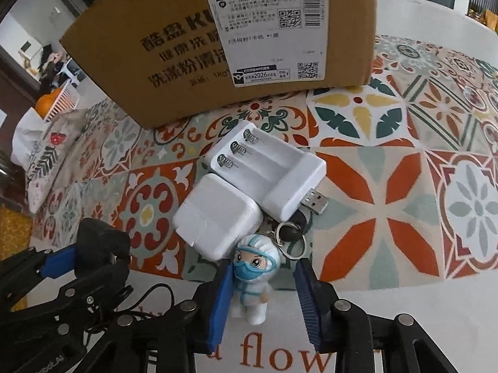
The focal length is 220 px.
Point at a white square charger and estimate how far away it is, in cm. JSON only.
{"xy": [217, 217], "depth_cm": 12.3}
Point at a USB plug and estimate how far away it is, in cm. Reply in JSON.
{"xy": [315, 201], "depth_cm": 13.3}
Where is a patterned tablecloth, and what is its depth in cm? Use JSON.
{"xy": [419, 178], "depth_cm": 12.5}
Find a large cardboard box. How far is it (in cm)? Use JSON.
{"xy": [226, 38], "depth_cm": 11.4}
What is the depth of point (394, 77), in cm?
15.7
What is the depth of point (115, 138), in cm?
23.2
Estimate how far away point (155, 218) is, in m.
0.169
